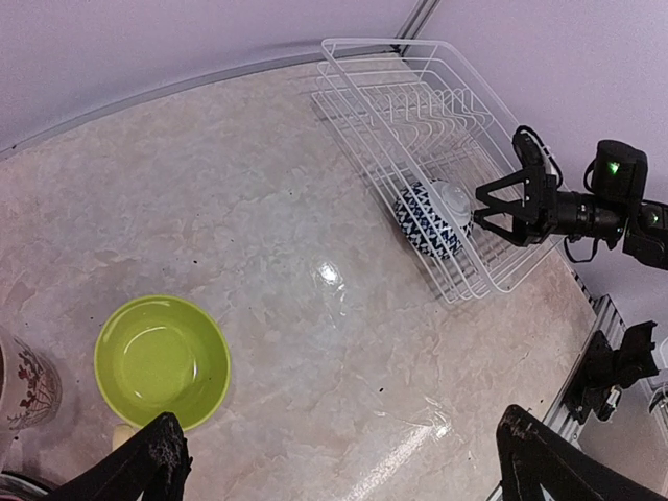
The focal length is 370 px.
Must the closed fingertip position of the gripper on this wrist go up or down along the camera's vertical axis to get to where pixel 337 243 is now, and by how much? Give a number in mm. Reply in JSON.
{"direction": "up", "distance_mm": 60}

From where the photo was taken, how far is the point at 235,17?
0.45 metres

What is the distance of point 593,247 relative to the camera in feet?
1.85

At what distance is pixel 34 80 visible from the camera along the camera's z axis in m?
0.31

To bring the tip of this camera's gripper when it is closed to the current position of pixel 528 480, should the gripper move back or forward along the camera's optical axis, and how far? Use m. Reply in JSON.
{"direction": "back", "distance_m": 0.019}

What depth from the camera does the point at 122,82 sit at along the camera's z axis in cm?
42.5

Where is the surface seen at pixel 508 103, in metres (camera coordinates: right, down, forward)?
(0.352, -0.299, 0.653)

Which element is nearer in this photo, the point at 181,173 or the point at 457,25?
the point at 181,173

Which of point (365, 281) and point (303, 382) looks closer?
point (303, 382)

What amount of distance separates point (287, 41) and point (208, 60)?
150 mm

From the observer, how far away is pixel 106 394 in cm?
23.1

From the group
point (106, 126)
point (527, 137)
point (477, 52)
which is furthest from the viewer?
point (477, 52)

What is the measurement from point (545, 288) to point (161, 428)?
2.103ft

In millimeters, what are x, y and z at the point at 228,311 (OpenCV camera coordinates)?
(-112, 63, 372)

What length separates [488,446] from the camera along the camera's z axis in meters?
0.41

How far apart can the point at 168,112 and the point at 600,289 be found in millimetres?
886

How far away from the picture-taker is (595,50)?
1.520 feet

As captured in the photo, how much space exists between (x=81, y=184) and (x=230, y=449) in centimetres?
34.0

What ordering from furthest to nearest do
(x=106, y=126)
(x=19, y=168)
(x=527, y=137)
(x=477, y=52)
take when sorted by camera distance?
(x=477, y=52)
(x=527, y=137)
(x=106, y=126)
(x=19, y=168)

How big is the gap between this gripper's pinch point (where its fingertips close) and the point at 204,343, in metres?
0.24

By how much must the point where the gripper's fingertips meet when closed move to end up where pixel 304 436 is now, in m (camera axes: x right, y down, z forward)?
(-0.033, 0.138, 0.248)

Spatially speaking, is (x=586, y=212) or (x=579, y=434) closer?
(x=586, y=212)

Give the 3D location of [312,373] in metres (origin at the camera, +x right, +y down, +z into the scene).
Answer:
(-0.024, 0.129, 0.375)

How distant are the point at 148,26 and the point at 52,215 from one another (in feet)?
0.87

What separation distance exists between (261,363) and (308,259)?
5.28 inches

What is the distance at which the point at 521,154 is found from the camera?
446mm

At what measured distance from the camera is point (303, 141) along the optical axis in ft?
1.67
